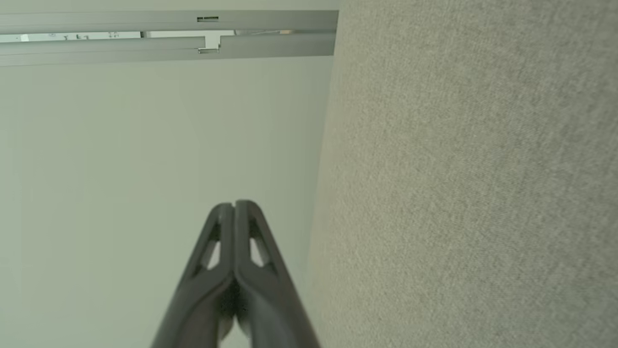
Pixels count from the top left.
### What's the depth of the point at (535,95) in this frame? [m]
0.188

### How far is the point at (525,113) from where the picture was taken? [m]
0.193

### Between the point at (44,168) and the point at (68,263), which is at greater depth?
point at (68,263)

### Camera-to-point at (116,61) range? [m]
0.496

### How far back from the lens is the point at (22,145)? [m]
0.509

